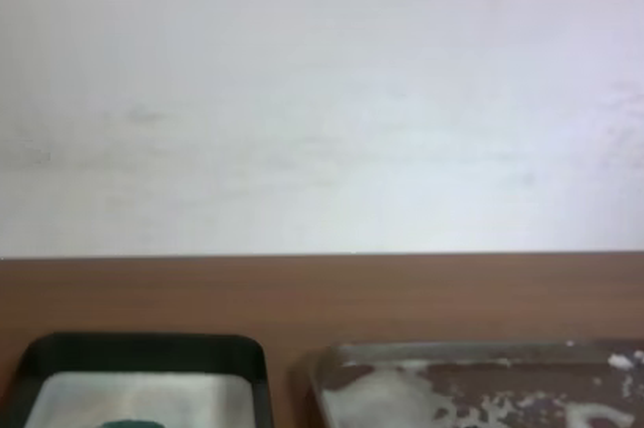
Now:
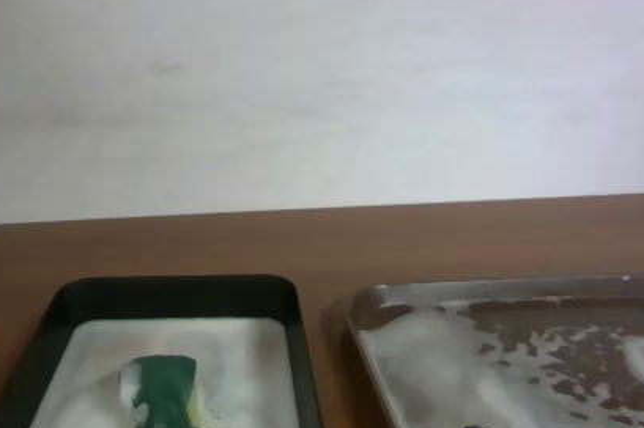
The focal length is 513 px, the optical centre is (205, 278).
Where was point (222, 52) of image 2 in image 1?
[200, 104]
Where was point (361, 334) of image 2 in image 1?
[324, 394]
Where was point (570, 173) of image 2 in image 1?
[525, 231]
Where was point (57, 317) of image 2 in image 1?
[27, 369]
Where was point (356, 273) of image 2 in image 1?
[322, 327]
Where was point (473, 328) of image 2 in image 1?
[429, 390]
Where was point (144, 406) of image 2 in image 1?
out of view
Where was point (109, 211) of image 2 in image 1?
[82, 250]
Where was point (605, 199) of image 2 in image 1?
[556, 255]
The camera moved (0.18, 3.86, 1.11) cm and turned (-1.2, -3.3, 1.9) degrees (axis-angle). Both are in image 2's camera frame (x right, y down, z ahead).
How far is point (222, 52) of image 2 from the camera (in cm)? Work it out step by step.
Match in image 1: (200, 104)
Lens distortion: small
Without the rotation = (200, 104) rotated by (1.2, 3.3, -1.9) degrees = (224, 92)
Parallax in y = 92 − 52 = 40 px
Pixels from centre = 92 − 278 = -186 px
Depth = (focal length × move down − pixels from centre × move ahead) ÷ parallax = (513 × 3.86 − (-186) × 1.11) ÷ 40 = (1980.18 − (-206.46)) ÷ 40 = 2186.64 ÷ 40 = 54.7 cm
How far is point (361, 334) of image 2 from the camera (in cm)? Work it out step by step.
Match in image 1: (324, 394)
Lens distortion: small
Without the rotation = (324, 394) rotated by (1.2, 3.3, -1.9) degrees = (359, 380)
Parallax in y = 380 − 334 = 46 px
Pixels from centre = 380 − 278 = 102 px
Depth = (focal length × move down − pixels from centre × move ahead) ÷ parallax = (513 × 3.86 − 102 × 1.11) ÷ 46 = (1980.18 − 113.22) ÷ 46 = 1866.96 ÷ 46 = 40.6 cm
